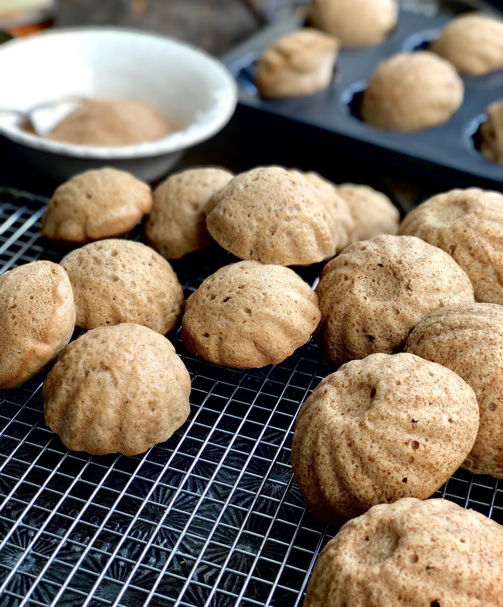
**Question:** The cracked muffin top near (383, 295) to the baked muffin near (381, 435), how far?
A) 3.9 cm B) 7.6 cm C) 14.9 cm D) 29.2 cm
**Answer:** B

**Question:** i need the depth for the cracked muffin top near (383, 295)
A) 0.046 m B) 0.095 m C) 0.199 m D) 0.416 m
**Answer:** D

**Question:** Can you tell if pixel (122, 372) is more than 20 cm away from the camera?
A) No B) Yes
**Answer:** B

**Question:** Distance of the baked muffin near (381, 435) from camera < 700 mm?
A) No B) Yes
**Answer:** B

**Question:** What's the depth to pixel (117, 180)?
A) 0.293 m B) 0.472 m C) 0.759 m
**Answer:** B

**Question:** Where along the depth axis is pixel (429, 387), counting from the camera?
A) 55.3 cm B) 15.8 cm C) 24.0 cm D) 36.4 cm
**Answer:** D

